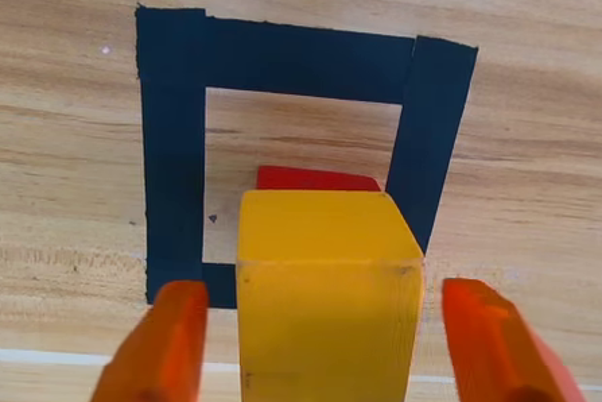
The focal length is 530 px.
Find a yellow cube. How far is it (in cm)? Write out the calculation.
Pixel: (330, 300)
Opposite edges: (236, 289), (422, 289)
Apparent span = 422 − 236 = 186 px
Physical span ≈ 3.9 cm
Distance from the camera = focal length × physical span / apparent span = 530 × 3.9 / 186 = 11.1 cm
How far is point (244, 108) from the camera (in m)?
0.167
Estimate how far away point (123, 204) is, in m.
0.181
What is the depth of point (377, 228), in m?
0.121
